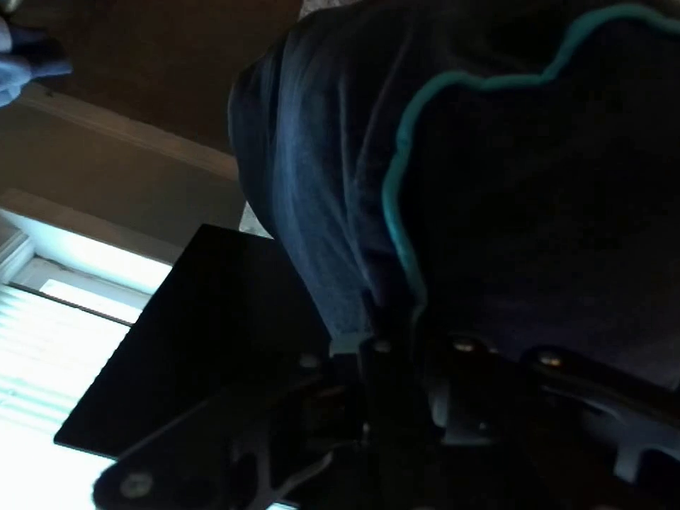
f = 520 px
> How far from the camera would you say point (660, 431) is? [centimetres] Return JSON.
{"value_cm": 10.4}
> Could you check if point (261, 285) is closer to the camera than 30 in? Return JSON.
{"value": true}
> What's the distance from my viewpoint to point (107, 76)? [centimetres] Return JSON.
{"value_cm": 119.4}
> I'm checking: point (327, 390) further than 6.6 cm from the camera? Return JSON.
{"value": true}
